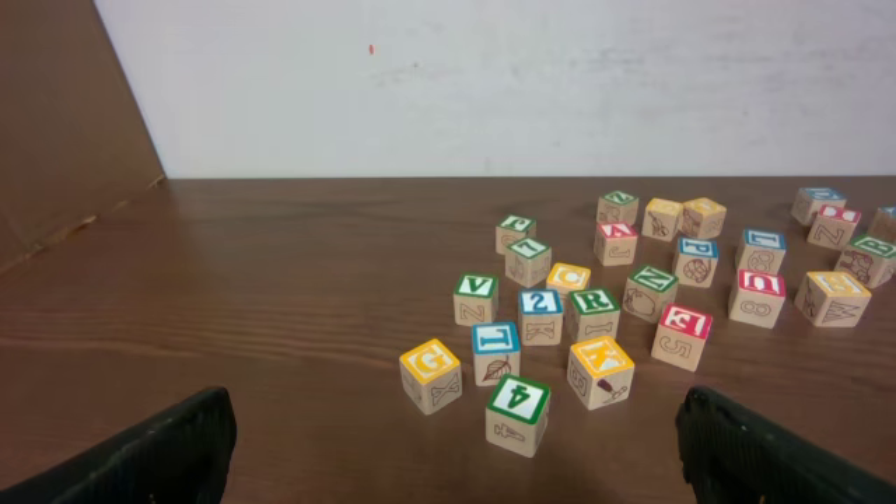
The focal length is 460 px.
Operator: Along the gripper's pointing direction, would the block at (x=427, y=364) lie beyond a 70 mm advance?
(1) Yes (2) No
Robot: (1)
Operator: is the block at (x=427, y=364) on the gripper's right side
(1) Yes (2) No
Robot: (2)
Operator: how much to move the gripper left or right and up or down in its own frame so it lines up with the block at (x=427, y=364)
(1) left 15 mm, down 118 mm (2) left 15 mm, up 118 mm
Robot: (1)
